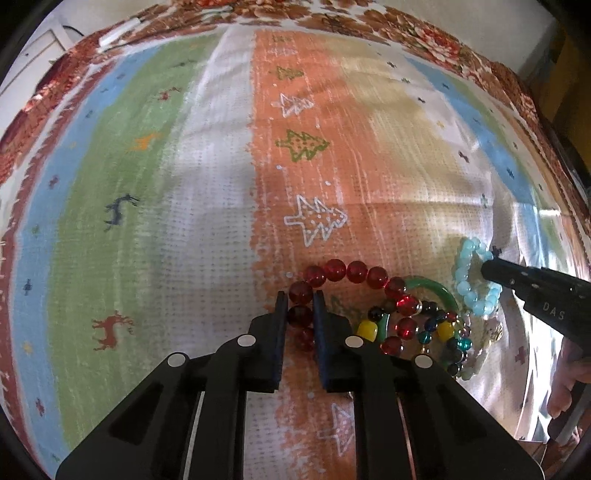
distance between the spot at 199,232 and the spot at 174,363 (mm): 88
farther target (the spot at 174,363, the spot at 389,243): spot at 389,243
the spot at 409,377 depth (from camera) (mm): 61
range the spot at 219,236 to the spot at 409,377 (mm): 124
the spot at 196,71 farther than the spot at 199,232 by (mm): 71
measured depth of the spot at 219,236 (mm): 134
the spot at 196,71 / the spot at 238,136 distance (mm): 157
